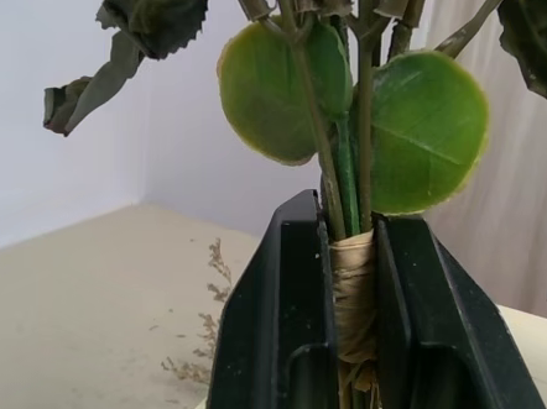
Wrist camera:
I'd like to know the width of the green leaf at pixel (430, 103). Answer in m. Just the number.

0.019

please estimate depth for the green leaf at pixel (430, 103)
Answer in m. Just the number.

0.082

